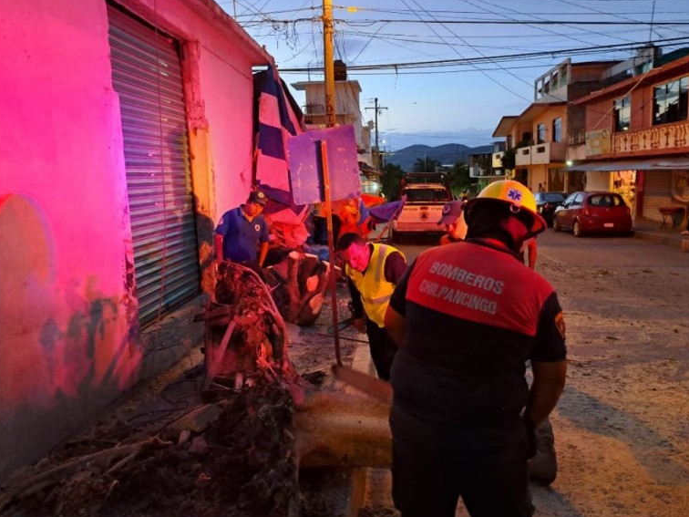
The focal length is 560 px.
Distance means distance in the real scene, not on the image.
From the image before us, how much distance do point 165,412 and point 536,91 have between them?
51.1 meters

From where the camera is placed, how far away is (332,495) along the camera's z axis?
10.5ft

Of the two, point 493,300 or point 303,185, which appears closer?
point 493,300

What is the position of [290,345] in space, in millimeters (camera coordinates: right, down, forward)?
(-637, 1016, 6615)

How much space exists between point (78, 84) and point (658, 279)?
11.2m

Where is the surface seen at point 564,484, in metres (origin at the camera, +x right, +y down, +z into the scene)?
(1.51, 1.55, 3.86)

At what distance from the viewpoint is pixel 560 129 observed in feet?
127

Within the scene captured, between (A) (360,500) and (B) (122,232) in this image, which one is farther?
(B) (122,232)

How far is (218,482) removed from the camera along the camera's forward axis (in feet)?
9.43

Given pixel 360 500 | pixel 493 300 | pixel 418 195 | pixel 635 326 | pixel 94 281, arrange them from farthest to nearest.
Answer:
pixel 418 195, pixel 635 326, pixel 94 281, pixel 360 500, pixel 493 300

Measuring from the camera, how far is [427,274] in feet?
7.17

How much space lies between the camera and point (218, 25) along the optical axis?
7.79 m

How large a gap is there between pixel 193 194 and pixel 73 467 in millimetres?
4930

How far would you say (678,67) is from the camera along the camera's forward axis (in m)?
21.5

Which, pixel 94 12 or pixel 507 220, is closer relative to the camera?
pixel 507 220

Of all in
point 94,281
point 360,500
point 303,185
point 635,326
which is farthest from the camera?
point 635,326

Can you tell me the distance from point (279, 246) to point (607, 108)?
26834mm

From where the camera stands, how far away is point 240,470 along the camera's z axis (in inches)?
115

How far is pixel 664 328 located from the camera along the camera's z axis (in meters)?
7.66

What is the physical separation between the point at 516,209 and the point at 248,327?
9.17 feet

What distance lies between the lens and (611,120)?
2895cm

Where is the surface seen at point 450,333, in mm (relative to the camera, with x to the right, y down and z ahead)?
(385, 271, 2047)

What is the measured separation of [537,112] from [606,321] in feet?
124
